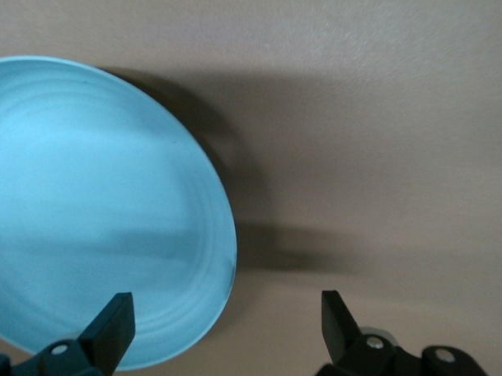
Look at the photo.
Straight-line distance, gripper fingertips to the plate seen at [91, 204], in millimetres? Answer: I estimate 106 mm.
